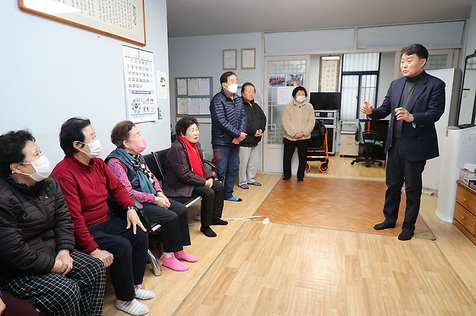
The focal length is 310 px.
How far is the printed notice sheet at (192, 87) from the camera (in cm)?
614.1
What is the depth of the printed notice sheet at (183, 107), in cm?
626.6
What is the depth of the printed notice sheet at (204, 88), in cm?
607.8
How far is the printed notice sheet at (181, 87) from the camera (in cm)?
620.7
